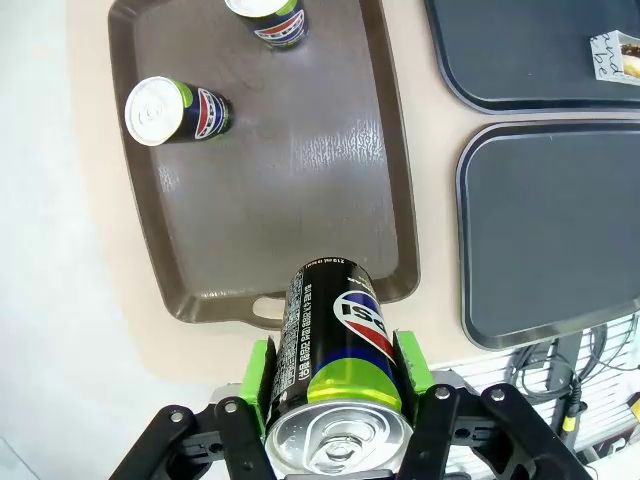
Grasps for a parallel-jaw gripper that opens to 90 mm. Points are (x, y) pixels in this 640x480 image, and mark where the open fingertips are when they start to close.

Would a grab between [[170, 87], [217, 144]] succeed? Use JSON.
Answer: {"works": false, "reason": "finger_hits_object"}

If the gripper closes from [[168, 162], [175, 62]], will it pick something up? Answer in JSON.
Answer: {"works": true}

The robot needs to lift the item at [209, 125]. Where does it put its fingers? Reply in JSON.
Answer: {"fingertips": [[168, 155], [177, 68]]}

